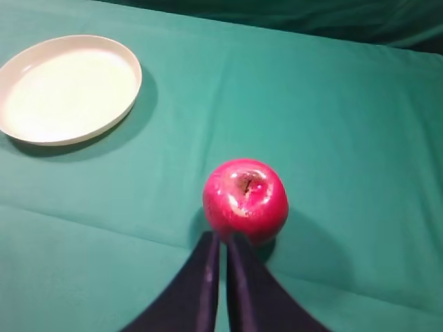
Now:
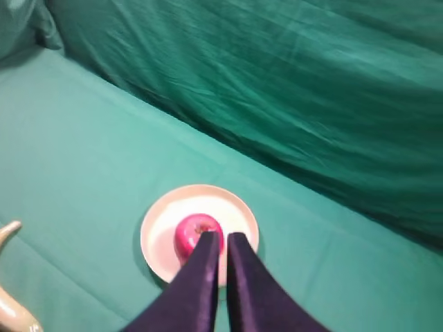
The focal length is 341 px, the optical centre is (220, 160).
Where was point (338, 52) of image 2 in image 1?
out of view
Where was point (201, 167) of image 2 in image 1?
[60, 27]
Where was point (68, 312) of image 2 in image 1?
out of view
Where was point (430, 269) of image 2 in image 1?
[345, 54]
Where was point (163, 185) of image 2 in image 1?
[12, 56]
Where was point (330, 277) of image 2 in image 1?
[235, 92]
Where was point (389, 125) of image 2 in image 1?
out of view
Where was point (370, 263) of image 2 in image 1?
[278, 66]
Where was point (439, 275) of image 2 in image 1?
[355, 57]
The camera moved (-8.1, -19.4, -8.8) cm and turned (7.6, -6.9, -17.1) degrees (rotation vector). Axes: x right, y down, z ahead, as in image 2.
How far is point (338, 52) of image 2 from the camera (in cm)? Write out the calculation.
Same point in image 1: out of view, so can't triangulate
Estimated depth ≈ 47.6 cm
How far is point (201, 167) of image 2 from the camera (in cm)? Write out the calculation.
Same point in image 1: (60, 27)
Lens distortion: small
Corrected for the turn = (60, 27) rotated by (-7.6, 6.9, 17.1) degrees = (148, 49)
Disparity in y = 49 - 167 = -118 px
Pixels from centre = 49 - 160 = -111 px
Depth = (focal length * move down - pixels from centre * move ahead) / disparity = (341 * (-19.4) - (-111) * (-8.8)) / (-118) = (-6615.4 - 976.8) / (-118) = -7592.2 / (-118) = 64.3 cm
